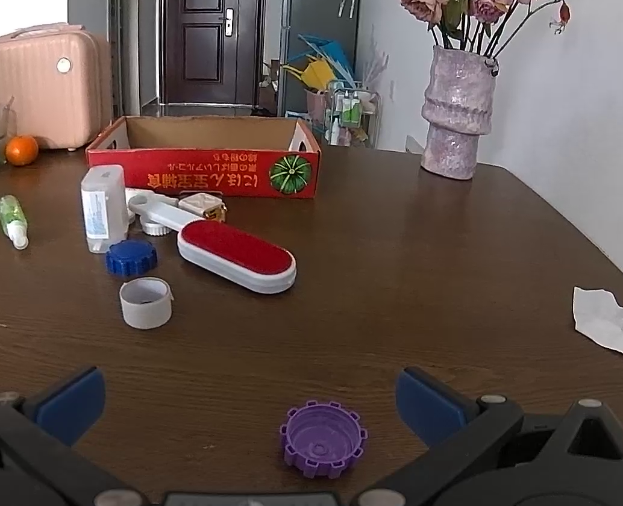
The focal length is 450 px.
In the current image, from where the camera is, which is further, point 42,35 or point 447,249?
point 42,35

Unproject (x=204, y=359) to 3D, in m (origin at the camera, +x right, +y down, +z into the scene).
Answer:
(-0.083, 0.084, 0.340)

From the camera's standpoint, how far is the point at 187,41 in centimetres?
453.2

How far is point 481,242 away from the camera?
1.920 feet

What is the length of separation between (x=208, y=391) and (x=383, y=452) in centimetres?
13.3

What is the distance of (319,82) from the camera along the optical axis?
2781 mm

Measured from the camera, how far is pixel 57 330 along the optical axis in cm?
34.1

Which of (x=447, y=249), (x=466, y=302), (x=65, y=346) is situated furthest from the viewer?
(x=447, y=249)

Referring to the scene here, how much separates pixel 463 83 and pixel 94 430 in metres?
0.757

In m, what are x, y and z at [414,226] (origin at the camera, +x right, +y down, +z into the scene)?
(0.142, -0.036, 0.603)

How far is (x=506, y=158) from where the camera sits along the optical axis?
0.981 meters

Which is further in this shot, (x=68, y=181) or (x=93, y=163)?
(x=68, y=181)

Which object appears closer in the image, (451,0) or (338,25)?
(451,0)

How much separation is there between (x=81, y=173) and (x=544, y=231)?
767 mm

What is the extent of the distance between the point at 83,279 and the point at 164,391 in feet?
0.604

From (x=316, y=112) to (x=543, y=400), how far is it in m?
2.742

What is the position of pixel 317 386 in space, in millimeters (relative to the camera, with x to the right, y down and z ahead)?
(6, 101, 330)

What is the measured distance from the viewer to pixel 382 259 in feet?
1.685

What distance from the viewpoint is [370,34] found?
2.575 m

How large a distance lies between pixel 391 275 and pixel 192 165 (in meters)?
0.309

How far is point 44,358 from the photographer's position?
30.9cm

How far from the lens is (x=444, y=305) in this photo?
1.462 feet

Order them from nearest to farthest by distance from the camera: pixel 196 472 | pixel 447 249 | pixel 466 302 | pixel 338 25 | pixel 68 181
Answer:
1. pixel 196 472
2. pixel 466 302
3. pixel 447 249
4. pixel 68 181
5. pixel 338 25
